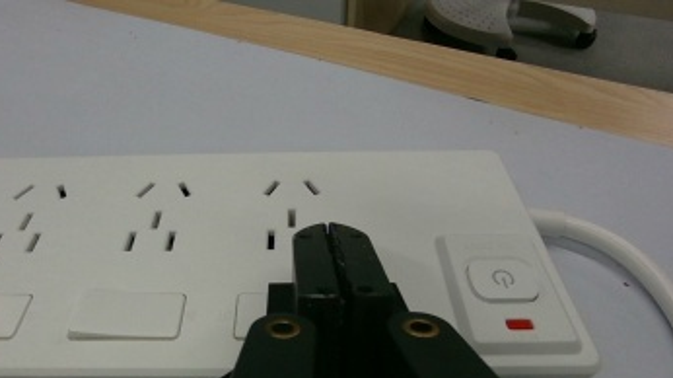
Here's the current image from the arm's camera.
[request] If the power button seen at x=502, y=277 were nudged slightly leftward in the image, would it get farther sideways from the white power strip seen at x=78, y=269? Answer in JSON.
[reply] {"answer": "no"}
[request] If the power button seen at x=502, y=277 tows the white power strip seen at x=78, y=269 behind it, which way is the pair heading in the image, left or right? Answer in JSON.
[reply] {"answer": "right"}
